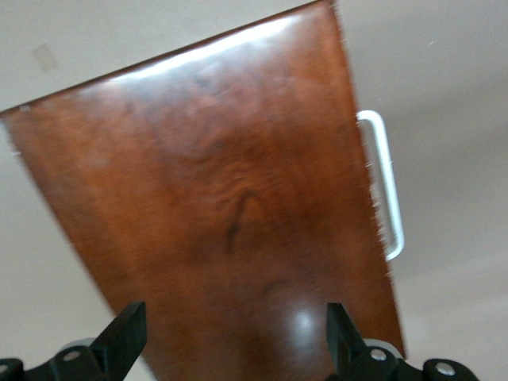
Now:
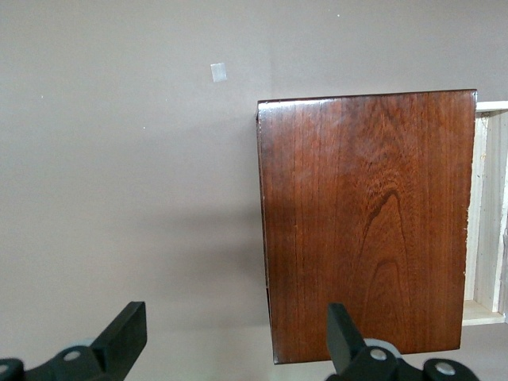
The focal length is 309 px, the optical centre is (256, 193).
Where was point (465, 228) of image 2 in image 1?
[373, 216]
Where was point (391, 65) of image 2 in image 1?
out of view
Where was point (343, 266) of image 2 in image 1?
[215, 302]
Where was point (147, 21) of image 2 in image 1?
out of view
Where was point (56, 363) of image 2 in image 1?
on the gripper
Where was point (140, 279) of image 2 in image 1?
[62, 318]
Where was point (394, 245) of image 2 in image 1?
[276, 262]
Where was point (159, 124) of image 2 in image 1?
[2, 145]
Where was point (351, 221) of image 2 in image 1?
[203, 247]
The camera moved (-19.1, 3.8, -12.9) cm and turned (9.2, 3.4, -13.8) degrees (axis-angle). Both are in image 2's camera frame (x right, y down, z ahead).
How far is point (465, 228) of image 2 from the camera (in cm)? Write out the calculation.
In image 1: (373, 216)
Lens distortion: small
Corrected for the turn = (373, 216) rotated by (-9.2, -3.4, 13.8) degrees = (341, 291)
Disparity in x = 341 - 465 = -124 px
Pixels from centre = 341 - 256 = 85 px
Depth = (focal length * move right - pixels from centre * move ahead) / disparity = (309 * (-19.1) - 85 * (-12.9)) / (-124) = (-5901.9 - (-1096.5)) / (-124) = -4805.4 / (-124) = 38.8 cm
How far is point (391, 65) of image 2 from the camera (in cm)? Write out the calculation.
In image 1: out of view, so can't triangulate
Depth by eye ~ 54.4 cm
